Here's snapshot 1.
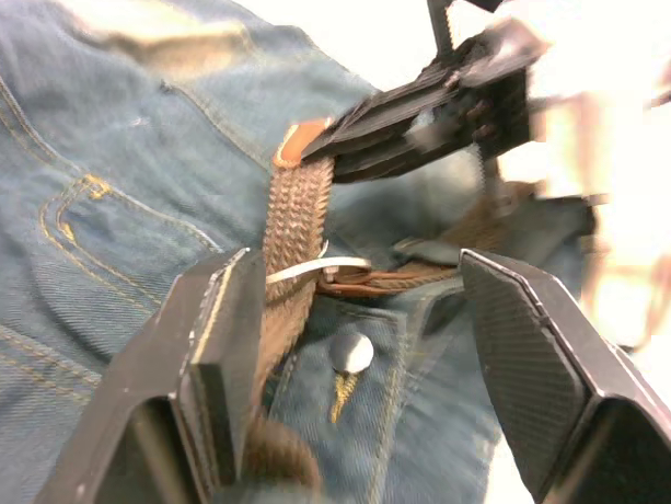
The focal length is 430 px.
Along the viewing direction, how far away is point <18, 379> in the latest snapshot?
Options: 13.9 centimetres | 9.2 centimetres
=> 13.9 centimetres
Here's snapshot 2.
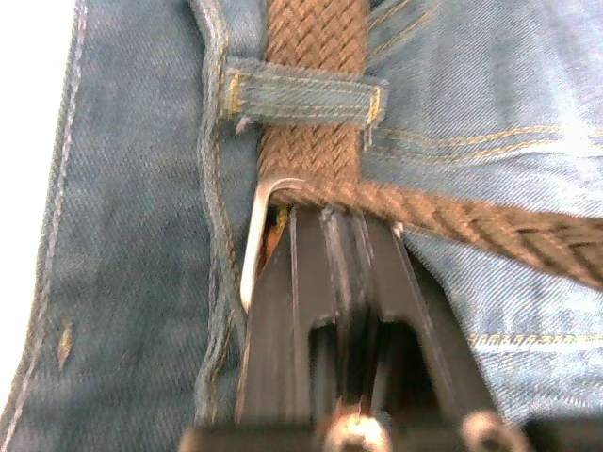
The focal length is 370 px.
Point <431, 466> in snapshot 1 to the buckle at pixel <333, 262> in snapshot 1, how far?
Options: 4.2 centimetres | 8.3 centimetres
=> 8.3 centimetres
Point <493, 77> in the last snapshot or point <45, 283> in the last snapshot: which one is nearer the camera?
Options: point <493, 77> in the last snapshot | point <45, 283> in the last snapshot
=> point <45, 283> in the last snapshot
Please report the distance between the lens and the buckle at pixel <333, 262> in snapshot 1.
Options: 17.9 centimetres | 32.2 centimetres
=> 17.9 centimetres
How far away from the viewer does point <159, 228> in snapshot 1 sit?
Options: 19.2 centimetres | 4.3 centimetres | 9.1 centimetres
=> 19.2 centimetres
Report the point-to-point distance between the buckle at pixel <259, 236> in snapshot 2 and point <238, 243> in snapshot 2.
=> 0.7 centimetres
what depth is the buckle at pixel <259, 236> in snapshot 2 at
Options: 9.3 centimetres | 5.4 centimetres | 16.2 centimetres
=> 9.3 centimetres
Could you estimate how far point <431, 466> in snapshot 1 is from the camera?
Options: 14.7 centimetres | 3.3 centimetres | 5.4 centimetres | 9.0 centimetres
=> 14.7 centimetres
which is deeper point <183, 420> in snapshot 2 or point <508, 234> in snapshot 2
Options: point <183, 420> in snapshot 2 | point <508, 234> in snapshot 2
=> point <183, 420> in snapshot 2
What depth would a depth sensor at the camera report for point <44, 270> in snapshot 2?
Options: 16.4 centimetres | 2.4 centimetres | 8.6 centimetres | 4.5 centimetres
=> 8.6 centimetres
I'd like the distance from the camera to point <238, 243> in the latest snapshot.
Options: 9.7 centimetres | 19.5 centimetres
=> 9.7 centimetres
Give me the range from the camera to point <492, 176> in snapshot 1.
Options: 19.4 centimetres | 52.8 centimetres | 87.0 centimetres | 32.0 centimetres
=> 19.4 centimetres
